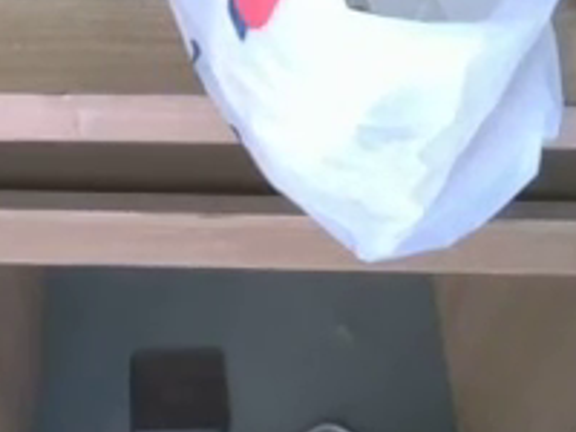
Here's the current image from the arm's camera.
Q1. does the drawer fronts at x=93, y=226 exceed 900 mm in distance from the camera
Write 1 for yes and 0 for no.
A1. 0

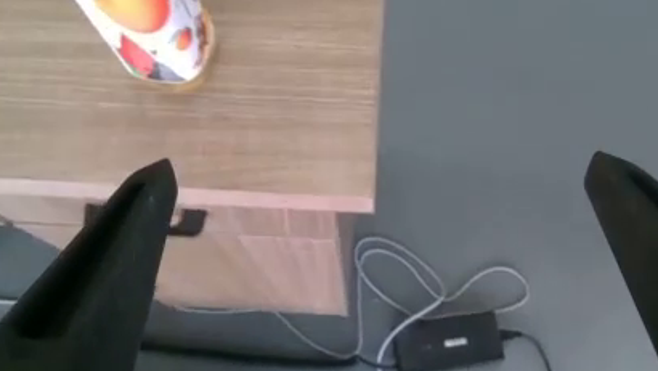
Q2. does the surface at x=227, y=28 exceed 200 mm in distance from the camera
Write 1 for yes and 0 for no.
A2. 1

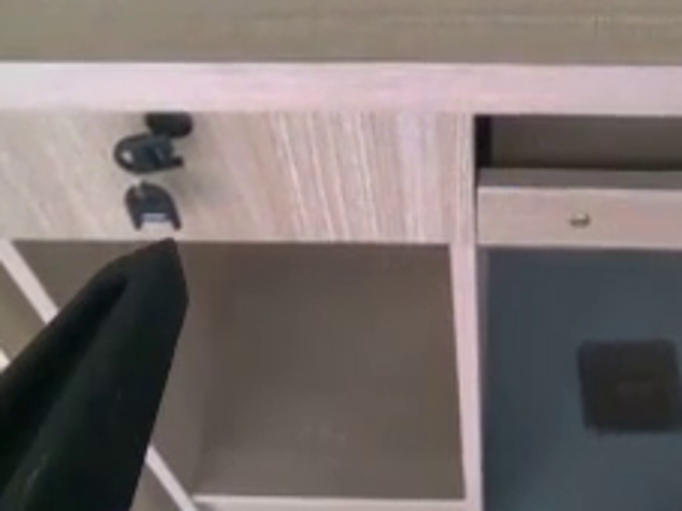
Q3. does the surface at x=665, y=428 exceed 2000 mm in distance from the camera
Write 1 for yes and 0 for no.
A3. 0

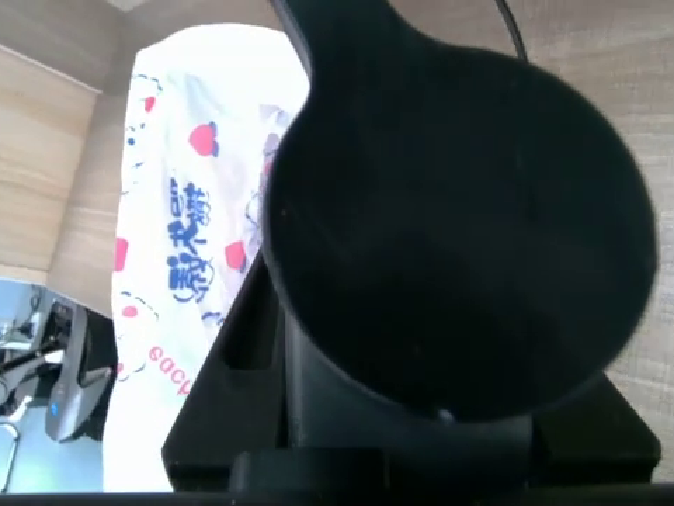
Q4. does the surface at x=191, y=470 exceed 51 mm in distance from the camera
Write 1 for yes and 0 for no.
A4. 1

